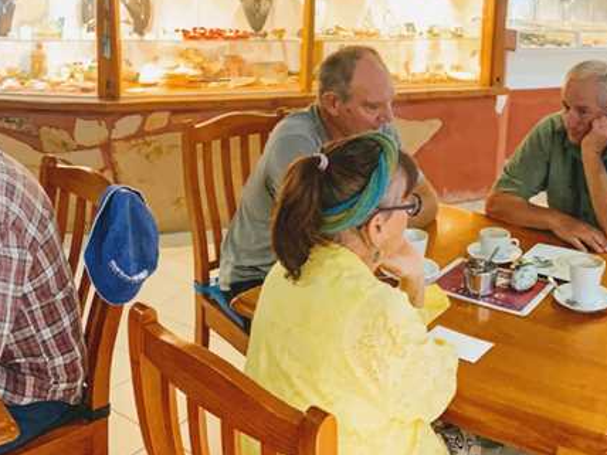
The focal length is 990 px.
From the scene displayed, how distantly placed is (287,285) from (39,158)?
11.4 ft

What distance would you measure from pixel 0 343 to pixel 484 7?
13.6ft

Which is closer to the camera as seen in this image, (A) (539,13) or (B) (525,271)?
(B) (525,271)

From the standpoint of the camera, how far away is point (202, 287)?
292cm

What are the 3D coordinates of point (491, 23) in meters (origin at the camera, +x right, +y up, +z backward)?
(1.05, 1.14, -5.48)

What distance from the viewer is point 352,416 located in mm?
1552

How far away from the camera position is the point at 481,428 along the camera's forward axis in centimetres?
178

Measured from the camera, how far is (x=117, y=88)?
4.77 metres

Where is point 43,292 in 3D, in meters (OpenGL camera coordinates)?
(-0.54, -0.13, -2.07)

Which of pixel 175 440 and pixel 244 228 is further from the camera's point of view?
pixel 244 228

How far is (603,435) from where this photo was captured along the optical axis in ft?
5.52

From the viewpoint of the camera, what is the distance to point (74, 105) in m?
4.76

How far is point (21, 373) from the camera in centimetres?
214

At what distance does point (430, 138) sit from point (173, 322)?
6.91 ft

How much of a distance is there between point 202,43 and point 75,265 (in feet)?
9.09

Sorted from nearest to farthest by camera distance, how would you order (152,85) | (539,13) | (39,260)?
1. (39,260)
2. (152,85)
3. (539,13)

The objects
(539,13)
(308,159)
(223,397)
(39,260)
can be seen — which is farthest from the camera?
(539,13)

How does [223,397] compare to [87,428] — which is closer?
[223,397]

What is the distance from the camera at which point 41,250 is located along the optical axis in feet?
6.73

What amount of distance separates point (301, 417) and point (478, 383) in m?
0.64

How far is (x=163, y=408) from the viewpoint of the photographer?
158 centimetres

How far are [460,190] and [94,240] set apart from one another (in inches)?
152

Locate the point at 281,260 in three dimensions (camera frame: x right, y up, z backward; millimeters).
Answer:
(-36, -54, -1660)
